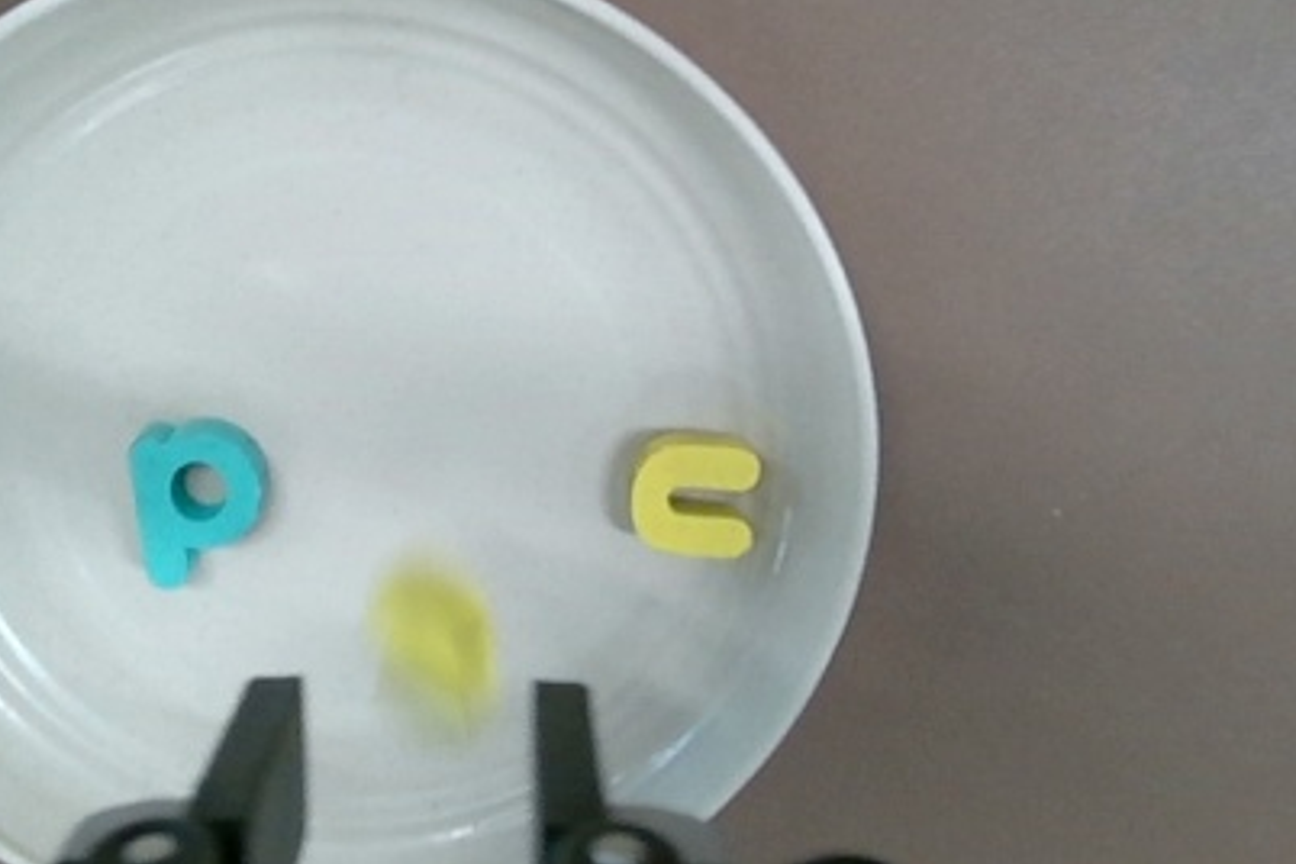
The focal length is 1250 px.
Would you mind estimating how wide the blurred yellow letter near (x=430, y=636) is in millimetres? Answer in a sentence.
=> The real-world width of the blurred yellow letter near (x=430, y=636) is close to 23 millimeters.
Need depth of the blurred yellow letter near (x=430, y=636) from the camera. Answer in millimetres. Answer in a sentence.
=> The camera sees the blurred yellow letter near (x=430, y=636) at a depth of 255 millimeters.
